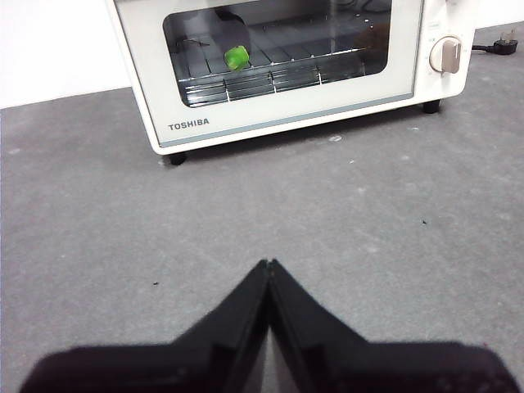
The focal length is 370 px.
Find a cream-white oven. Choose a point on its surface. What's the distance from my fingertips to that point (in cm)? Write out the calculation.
Where the fingertips would meet: at (271, 286), depth ≈ 12.3 cm
Cream-white oven: at (224, 71), depth ≈ 37.3 cm
Ahead = object depth - fingertip depth = 37.3 - 12.3 = 25.0 cm
Right of the fingertips ≈ -4.5 cm
Down from the fingertips ≈ -15.6 cm
Distance = √(ahead² + right² + down²) = √(25.0² + (-4.5)² + (-15.6)²) = 29.8 cm
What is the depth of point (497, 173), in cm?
34.8
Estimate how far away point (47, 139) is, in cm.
53.5
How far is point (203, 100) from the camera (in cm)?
38.1
